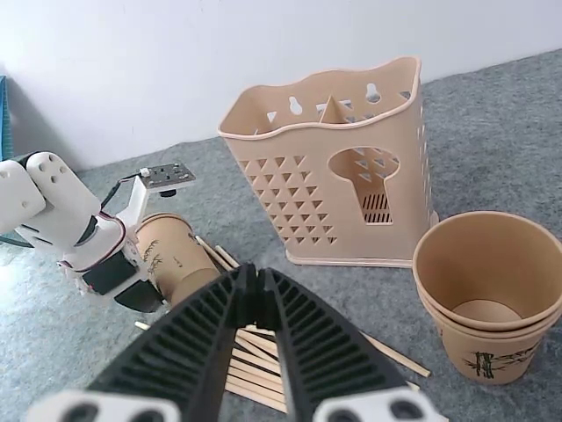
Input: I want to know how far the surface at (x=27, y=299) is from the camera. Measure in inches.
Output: Somewhere near 19.8 inches.
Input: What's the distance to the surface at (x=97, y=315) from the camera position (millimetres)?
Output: The depth is 437 millimetres.
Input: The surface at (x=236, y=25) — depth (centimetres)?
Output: About 52.6 centimetres.
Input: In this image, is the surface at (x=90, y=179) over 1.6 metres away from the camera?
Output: Nope.
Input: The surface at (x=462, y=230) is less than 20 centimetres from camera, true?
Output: Nope.
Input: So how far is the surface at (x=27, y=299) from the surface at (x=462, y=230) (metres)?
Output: Best guess: 0.518 metres.
